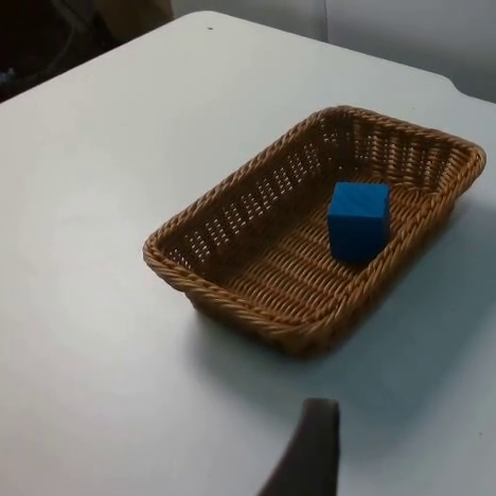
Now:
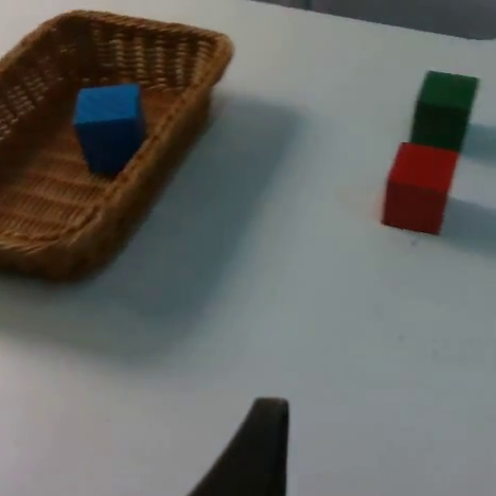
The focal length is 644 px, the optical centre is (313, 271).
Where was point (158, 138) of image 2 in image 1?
[401, 241]
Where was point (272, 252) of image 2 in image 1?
[494, 373]
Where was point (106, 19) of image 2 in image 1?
[368, 117]
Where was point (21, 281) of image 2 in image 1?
[257, 349]
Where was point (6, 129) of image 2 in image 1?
[267, 205]
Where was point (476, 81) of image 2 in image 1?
out of view
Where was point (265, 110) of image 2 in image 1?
out of view
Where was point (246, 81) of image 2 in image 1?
[489, 186]
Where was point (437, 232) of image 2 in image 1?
out of view
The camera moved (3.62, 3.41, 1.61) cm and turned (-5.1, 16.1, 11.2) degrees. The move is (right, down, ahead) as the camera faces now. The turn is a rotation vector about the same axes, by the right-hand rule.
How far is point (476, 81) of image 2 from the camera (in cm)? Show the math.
Same point in image 1: out of view, so can't triangulate
Estimated depth ≈ 59.2 cm
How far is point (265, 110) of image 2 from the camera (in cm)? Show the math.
Same point in image 1: out of view, so can't triangulate
Estimated depth ≈ 65.1 cm
